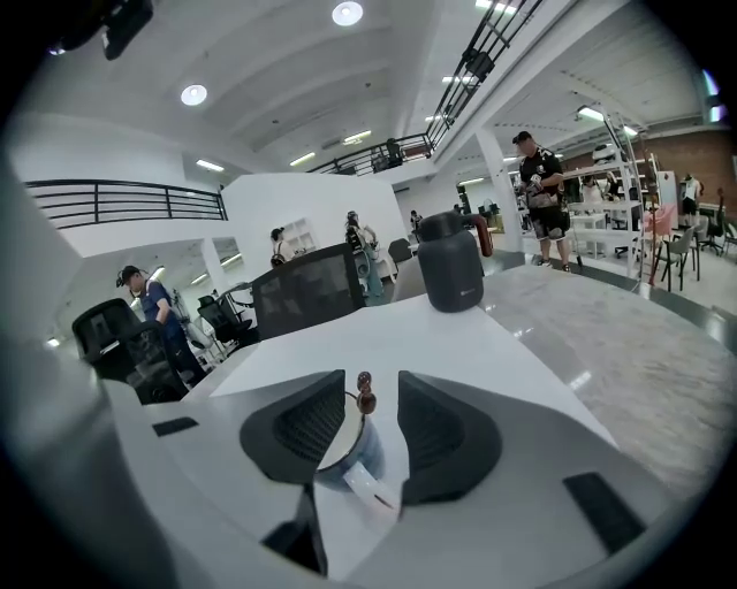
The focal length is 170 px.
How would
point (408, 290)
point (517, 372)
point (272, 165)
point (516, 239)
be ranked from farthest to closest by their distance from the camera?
1. point (272, 165)
2. point (516, 239)
3. point (408, 290)
4. point (517, 372)

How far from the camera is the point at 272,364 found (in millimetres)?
410

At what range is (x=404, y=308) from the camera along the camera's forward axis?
47.1cm

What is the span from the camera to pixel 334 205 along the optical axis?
326.3 centimetres

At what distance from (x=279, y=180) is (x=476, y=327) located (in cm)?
432.6

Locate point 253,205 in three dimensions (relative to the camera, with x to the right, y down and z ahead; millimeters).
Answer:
(-2623, -1949, 3275)

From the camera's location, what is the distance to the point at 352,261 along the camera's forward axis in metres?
0.596

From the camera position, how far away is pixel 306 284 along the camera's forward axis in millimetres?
611

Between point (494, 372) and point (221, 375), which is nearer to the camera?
point (494, 372)

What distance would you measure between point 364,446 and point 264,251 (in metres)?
4.283

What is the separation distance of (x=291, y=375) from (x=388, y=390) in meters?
0.225

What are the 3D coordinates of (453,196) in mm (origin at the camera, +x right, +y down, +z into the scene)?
(2542, -2943, 4688)

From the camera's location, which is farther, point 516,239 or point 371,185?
point 371,185

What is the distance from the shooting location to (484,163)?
401.4 centimetres

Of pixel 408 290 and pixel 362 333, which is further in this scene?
pixel 408 290

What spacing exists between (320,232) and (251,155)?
5.136m

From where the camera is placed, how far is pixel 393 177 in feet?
13.764

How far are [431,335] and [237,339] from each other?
331.2cm

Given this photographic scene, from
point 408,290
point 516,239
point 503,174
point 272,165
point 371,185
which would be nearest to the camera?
point 408,290

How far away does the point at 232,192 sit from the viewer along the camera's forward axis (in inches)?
127.26

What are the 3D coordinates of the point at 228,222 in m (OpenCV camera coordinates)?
(-3.514, -1.716, 3.465)

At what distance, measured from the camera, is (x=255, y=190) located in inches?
125.48

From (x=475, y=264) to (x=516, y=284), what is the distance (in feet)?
0.546
